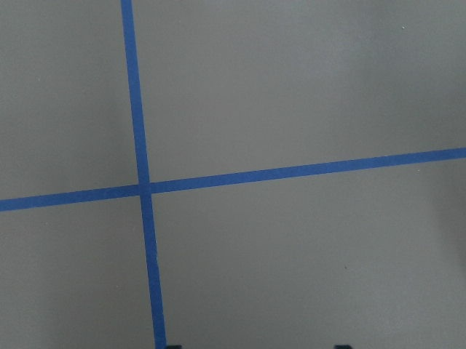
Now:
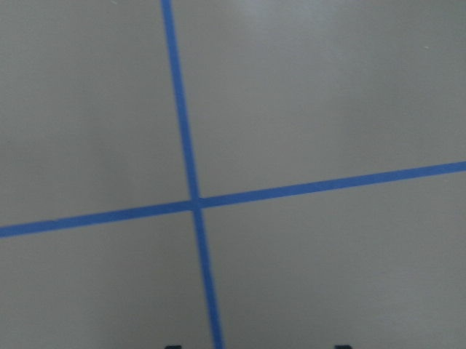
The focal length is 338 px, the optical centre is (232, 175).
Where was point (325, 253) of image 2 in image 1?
[284, 246]
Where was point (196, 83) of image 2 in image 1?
[151, 58]
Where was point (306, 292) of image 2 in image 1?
[262, 288]
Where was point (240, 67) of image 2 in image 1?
[199, 43]
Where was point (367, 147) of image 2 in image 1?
[334, 133]
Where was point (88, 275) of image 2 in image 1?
[25, 262]
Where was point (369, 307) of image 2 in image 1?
[331, 306]
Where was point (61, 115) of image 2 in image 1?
[3, 89]
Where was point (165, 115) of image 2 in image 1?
[115, 92]
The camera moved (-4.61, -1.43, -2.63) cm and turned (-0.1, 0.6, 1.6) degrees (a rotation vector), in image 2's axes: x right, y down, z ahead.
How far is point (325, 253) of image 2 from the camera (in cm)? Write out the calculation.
Match in image 1: (284, 246)
Lens distortion: small
Without the rotation = (284, 246) rotated by (0.1, -0.6, -1.6) degrees = (282, 244)
Parallax in x = 282 - 325 = -43 px
Pixels from centre = 282 - 232 = 50 px
Depth = (focal length * move right - pixels from centre * move ahead) / parallax = (338 * (-4.61) - 50 * (-2.63)) / (-43) = (-1558.18 - (-131.5)) / (-43) = -1426.68 / (-43) = 33.2 cm
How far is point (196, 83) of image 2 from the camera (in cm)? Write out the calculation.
Match in image 1: (151, 58)
Lens distortion: small
Without the rotation = (151, 58) rotated by (0.1, -0.6, -1.6) degrees = (144, 59)
Parallax in x = 144 - 196 = -52 px
Pixels from centre = 144 - 232 = -88 px
Depth = (focal length * move right - pixels from centre * move ahead) / parallax = (338 * (-4.61) - (-88) * (-2.63)) / (-52) = (-1558.18 - 231.44) / (-52) = -1789.62 / (-52) = 34.4 cm
